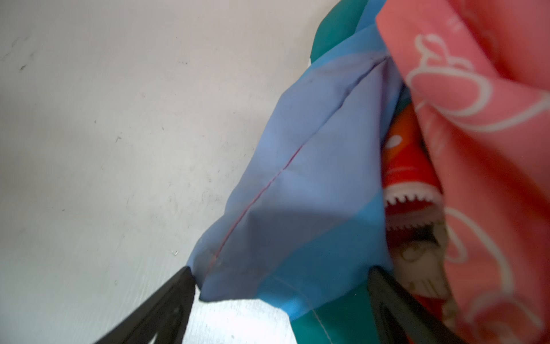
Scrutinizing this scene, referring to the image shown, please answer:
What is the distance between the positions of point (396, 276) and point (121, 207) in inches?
8.06

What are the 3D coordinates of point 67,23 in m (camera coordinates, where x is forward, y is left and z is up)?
(0.187, 0.206, 0.130)

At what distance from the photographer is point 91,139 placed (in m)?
0.17

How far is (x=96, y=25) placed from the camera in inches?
7.34

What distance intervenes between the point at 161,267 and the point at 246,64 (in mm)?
177

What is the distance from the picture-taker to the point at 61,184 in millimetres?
166

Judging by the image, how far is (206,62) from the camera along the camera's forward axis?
178 millimetres

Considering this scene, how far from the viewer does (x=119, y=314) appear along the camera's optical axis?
150 millimetres

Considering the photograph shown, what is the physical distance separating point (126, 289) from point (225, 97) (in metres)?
0.17

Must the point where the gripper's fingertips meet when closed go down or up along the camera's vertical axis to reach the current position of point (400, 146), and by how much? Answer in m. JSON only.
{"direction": "up", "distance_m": 0.059}

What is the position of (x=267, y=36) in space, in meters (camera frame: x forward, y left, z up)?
(0.180, 0.011, 0.114)

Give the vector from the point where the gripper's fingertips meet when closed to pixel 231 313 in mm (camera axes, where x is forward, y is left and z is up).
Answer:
(54, 35, -55)

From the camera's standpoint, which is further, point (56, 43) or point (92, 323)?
point (56, 43)

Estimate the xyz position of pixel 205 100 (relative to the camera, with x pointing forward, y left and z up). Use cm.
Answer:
(17.3, 6.6, 5.6)

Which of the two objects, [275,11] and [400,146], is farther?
[275,11]

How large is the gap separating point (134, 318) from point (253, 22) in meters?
0.21

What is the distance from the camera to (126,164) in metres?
0.17

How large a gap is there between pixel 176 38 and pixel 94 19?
0.276ft

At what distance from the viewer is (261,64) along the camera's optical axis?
6.92 inches

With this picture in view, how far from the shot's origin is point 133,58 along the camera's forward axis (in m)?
0.18

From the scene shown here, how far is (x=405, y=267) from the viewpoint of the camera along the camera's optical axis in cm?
9.9

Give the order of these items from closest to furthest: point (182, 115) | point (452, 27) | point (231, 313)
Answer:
1. point (452, 27)
2. point (231, 313)
3. point (182, 115)

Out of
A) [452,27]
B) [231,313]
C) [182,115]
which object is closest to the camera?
[452,27]

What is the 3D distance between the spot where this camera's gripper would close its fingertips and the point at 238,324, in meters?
0.09

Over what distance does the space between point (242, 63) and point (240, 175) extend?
0.10 metres

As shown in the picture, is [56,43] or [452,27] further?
[56,43]

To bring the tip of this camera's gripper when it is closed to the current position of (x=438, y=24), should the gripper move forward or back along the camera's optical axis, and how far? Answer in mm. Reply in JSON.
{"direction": "back", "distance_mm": 22}
